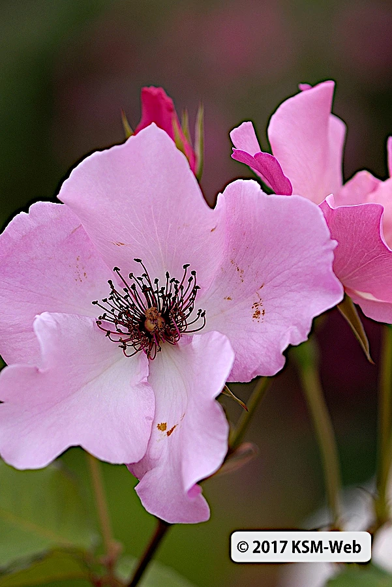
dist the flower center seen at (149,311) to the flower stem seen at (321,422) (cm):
9.0
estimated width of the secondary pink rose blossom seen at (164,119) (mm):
11
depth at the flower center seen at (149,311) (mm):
225
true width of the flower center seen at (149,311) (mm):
23
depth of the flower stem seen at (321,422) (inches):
11.5
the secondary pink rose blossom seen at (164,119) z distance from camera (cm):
23.4
